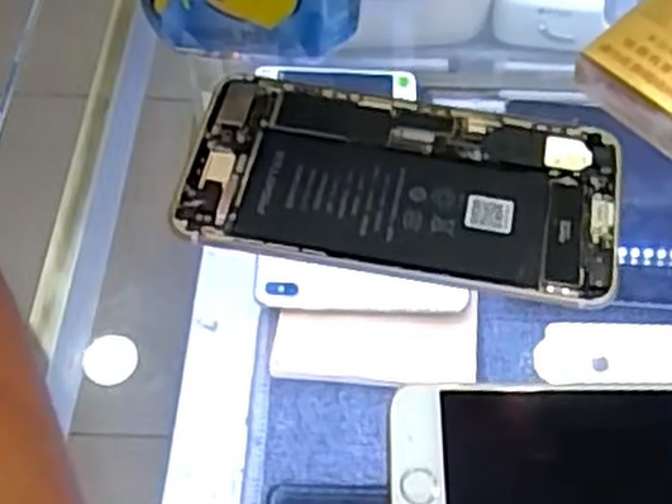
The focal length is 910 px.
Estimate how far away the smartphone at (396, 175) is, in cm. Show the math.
Opposite edges: (190, 156), (618, 222)
Physical size parallel to the image plane ≈ 15.8 cm
Apparent size = sqrt((618 - 190)^2 + (222 - 156)^2) = 433 px
Depth = focal length * physical size / apparent size = 910 * 15.8 / 433 = 33.2 cm
